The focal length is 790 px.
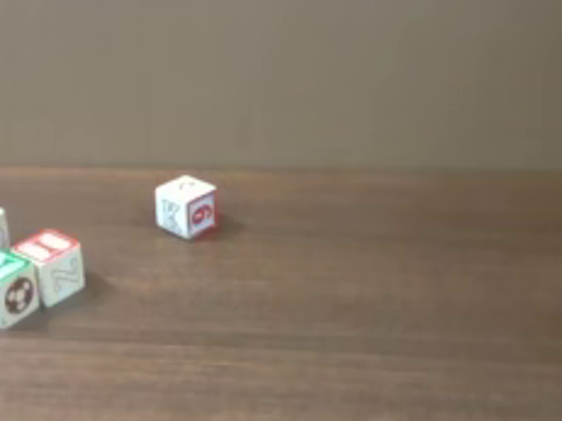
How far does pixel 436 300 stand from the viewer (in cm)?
46.8

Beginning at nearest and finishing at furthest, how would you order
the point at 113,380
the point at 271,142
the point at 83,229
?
the point at 113,380 < the point at 83,229 < the point at 271,142

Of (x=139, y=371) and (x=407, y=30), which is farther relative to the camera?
(x=407, y=30)

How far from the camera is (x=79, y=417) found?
1.219 feet

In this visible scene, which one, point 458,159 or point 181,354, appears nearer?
point 181,354

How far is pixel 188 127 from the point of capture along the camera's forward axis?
24.74 inches

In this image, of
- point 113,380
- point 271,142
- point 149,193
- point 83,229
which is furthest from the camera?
point 271,142

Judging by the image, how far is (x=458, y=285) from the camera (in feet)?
1.58

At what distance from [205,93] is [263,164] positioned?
7.5 centimetres

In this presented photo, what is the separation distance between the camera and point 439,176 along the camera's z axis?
0.63 m

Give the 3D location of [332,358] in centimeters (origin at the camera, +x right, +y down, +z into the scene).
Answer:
(2.6, 7.7, 41.6)

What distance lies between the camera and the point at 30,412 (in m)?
0.37

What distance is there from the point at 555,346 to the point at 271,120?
0.29 m

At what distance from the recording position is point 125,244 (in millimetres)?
522

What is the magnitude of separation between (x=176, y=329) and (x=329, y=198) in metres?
0.19

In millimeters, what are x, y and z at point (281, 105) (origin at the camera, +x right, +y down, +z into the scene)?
(0, -82, 620)

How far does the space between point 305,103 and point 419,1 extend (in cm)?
11.6

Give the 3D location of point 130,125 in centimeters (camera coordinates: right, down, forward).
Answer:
(-12.0, -6.8, 62.7)

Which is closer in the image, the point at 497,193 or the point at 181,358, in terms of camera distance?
the point at 181,358

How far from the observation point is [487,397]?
39.0cm

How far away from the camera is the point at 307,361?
0.41 metres

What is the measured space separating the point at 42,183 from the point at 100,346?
0.729 ft

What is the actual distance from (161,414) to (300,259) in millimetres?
162
